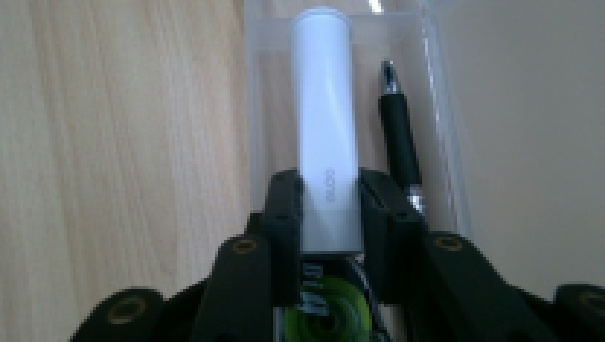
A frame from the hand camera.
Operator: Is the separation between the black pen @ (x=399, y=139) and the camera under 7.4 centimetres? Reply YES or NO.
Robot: NO
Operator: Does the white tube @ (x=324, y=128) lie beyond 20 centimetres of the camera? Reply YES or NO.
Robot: NO
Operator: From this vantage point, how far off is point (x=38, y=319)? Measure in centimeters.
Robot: 12.2
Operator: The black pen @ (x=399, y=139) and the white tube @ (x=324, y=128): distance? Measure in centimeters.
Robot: 4.0
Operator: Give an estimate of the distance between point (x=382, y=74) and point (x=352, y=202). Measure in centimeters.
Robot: 6.8
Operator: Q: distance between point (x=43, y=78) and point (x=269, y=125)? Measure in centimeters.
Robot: 10.5
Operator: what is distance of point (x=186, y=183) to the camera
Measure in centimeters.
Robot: 13.2
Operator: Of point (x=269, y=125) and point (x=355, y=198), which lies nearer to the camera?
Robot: point (x=355, y=198)
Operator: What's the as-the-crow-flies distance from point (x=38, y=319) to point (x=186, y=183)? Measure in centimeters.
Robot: 7.8
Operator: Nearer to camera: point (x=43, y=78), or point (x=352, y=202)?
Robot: point (x=352, y=202)
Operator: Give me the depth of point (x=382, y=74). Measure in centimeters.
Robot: 13.4
